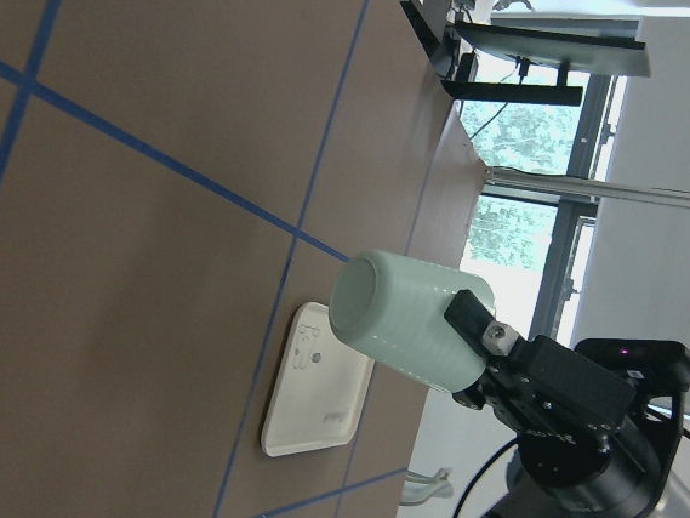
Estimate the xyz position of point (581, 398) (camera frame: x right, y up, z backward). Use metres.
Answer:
(0.127, -0.075, -0.300)

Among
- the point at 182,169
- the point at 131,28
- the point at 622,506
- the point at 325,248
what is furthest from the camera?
the point at 325,248

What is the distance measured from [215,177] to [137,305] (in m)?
0.15

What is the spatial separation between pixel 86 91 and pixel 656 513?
1.641 feet

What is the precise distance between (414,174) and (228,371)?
21.82 inches

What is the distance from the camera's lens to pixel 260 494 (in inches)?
31.47

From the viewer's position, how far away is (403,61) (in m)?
0.92

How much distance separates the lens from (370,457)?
1.17 metres

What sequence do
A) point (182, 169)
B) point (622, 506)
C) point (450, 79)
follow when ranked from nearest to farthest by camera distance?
point (622, 506) < point (182, 169) < point (450, 79)

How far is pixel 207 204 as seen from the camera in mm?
590

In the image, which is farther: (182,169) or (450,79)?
(450,79)

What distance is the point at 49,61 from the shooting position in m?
0.41

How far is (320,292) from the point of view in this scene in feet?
2.76

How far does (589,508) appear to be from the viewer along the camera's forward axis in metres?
0.35

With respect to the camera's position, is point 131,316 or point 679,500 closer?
point 679,500

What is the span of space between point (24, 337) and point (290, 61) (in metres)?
0.41

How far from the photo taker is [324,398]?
913 millimetres

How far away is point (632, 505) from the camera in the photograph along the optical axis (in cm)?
34.2

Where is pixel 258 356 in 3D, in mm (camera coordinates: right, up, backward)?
(-112, -126, -729)

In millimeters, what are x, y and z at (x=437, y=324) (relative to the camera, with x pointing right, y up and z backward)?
(53, -38, -322)

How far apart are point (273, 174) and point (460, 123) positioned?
26.20 inches

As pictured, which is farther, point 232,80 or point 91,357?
point 232,80

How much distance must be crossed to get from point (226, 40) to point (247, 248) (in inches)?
8.94
